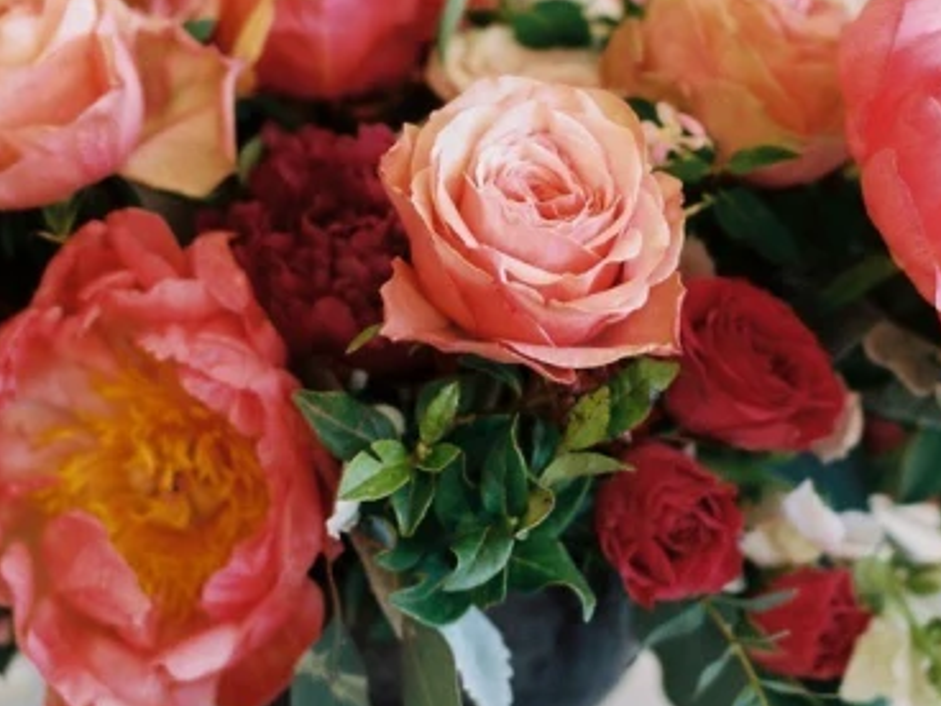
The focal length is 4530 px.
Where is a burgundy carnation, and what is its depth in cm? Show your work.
Location: (318, 239)
Opposite edges: (310, 126), (326, 361)
Size in the image = √((326 - 310)² + (361 - 126)²) = 236 px
True size ≈ 5.9 cm
Distance = focal length × true size / size in the image = 4530 × 5.9 / 236 = 113.2 cm
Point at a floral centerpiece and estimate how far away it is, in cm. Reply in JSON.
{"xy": [351, 223], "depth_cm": 112.2}
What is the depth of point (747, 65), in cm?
113.8
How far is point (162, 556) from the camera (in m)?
1.105
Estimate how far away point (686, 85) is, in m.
1.147
